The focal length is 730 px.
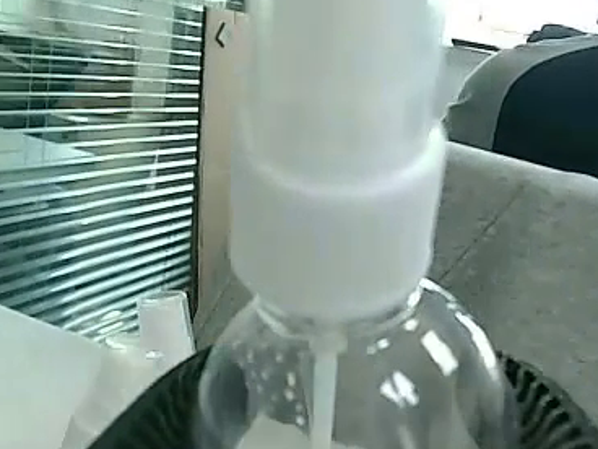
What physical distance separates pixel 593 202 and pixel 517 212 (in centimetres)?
4.7

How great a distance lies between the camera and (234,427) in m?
0.104

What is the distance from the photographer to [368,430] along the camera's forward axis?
100 mm

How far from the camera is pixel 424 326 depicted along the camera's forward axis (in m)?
0.102

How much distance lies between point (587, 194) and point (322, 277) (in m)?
0.376

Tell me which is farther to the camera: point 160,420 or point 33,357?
point 33,357

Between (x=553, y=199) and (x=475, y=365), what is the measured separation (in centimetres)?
35.4

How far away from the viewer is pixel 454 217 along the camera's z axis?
471 millimetres

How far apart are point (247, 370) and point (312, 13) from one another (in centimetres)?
5.0

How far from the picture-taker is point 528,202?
1.452 feet

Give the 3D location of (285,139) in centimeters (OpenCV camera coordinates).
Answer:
(-0.2, -1.0, 8.4)

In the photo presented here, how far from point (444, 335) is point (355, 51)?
4.6 centimetres

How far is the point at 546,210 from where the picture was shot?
1.433 ft

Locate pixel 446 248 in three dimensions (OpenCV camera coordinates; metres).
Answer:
(0.097, 0.016, 0.477)

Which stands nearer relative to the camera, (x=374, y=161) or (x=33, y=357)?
(x=374, y=161)

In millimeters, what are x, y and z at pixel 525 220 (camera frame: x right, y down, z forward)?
(141, -3, 445)

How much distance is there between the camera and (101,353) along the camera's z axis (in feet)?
1.787

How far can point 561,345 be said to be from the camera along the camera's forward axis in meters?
0.438

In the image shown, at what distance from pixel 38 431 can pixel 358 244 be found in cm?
42.6

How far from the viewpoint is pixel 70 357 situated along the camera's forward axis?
539mm
